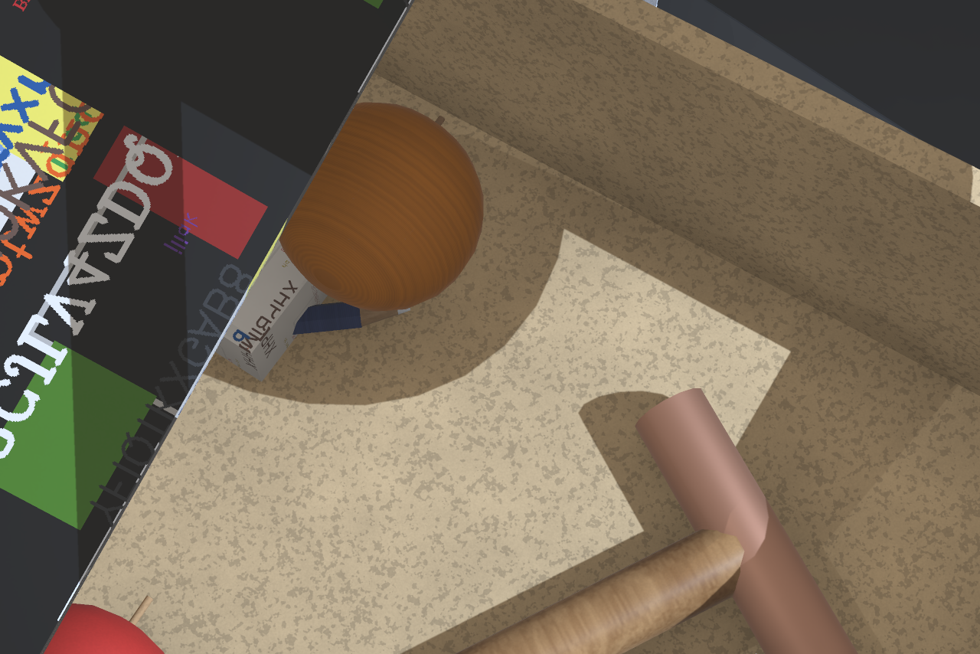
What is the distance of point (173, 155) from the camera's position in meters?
0.459

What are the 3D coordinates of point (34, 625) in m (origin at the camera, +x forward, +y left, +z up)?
(0.446, 0.121, -0.079)

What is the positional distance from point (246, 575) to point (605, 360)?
0.486 feet

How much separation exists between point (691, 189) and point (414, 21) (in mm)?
115

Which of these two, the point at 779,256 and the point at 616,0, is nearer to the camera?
the point at 616,0

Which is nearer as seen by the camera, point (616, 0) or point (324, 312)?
point (616, 0)

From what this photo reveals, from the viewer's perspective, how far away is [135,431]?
0.453 m

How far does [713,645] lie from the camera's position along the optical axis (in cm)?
56.6

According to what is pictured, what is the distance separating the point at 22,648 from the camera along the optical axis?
1.459 feet

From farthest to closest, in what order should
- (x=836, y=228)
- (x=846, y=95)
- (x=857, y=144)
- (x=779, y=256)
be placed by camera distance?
(x=846, y=95), (x=779, y=256), (x=836, y=228), (x=857, y=144)

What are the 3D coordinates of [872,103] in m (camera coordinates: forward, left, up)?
(1.662, -0.379, 0.221)

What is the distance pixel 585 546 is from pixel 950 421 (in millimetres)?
138

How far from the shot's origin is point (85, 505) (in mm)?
450

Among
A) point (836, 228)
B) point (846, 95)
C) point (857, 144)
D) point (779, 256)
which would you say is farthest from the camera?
point (846, 95)

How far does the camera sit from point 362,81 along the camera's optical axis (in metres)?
0.469

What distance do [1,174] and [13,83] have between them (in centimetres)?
2.5

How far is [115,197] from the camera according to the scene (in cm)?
45.6

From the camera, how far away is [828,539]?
0.580 meters

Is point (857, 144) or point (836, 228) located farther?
point (836, 228)

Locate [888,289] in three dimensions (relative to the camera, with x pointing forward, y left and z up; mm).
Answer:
(571, -136, 13)

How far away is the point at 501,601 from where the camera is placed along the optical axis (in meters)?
0.573

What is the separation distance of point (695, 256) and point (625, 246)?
26 mm

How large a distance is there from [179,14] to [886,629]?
30.8 cm
